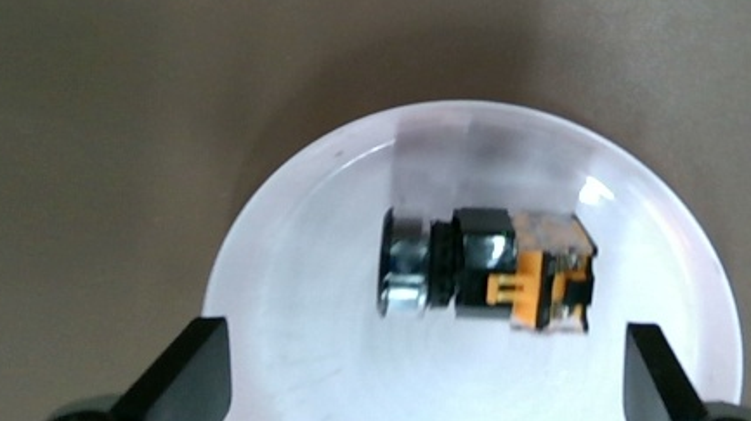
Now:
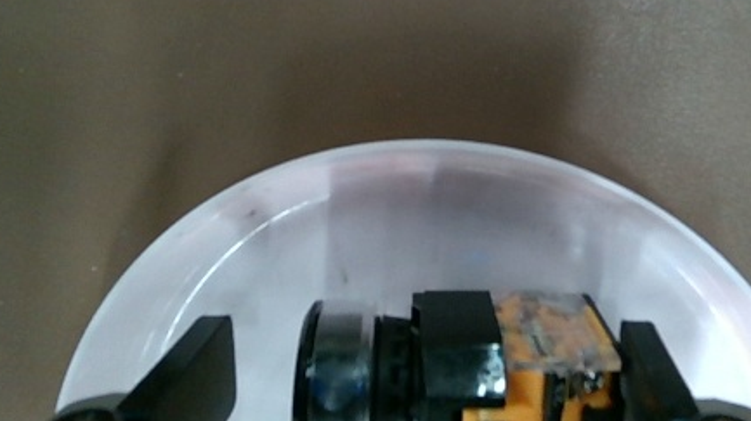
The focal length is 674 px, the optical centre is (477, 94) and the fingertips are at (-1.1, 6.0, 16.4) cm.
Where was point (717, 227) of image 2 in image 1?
[665, 166]
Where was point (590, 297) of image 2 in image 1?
[576, 215]
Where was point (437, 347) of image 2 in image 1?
[472, 237]
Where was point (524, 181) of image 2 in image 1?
[531, 130]
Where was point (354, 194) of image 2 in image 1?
[412, 139]
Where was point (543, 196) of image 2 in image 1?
[543, 142]
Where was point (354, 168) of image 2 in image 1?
[413, 121]
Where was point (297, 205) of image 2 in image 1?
[374, 147]
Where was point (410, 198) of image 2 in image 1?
[451, 142]
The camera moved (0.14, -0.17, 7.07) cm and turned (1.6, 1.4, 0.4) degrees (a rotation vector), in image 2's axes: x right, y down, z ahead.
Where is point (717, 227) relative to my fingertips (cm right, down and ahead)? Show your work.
Match in image 1: (665, 166)
Lens distortion: small
With the camera's turn undone = (665, 166) rotated by (-1.6, -1.4, -0.4) degrees = (649, 183)
Parallax in x = 649 - 717 = -68 px
Pixels from centre = 649 - 477 = 172 px
Depth = (focal length * move right - pixels from centre * move ahead) / parallax = (674 * 0.14 - 172 * 7.07) / (-68) = (94.36 - 1216.04) / (-68) = -1121.68 / (-68) = 16.5 cm
Right of the camera = (x - centre x) * depth / focal length = (717 - 477) * 16.5 / 674 = 5.9 cm
Down from the camera = (y - centre y) * depth / focal length = (227 - 94) * 16.5 / 674 = 3.3 cm
Offset = (right, down, depth) - fingertips = (5.9, 3.3, 16.5) - (-1.1, 6.0, 16.4) = (7.0, -2.7, 0.1) cm
Is that point where the fingertips would close? no
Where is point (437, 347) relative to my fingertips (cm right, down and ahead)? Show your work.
Match in image 1: (472, 237)
Lens distortion: small
With the camera's turn undone = (472, 237) rotated by (-1.6, -1.4, -0.4) degrees = (457, 257)
Parallax in y = 257 - 347 = -90 px
Pixels from centre = 257 - 94 = 163 px
Depth = (focal length * move down - pixels from centre * move ahead) / parallax = (674 * (-0.17) - 163 * 7.07) / (-90) = (-114.58 - 1152.41) / (-90) = -1266.99 / (-90) = 14.1 cm
Right of the camera = (x - centre x) * depth / focal length = (437 - 477) * 14.1 / 674 = -0.8 cm
Down from the camera = (y - centre y) * depth / focal length = (347 - 94) * 14.1 / 674 = 5.3 cm
Offset = (right, down, depth) - fingertips = (-0.8, 5.3, 14.1) - (-1.1, 6.0, 16.4) = (0.3, -0.7, -2.3) cm
Is that point where the fingertips would close? yes
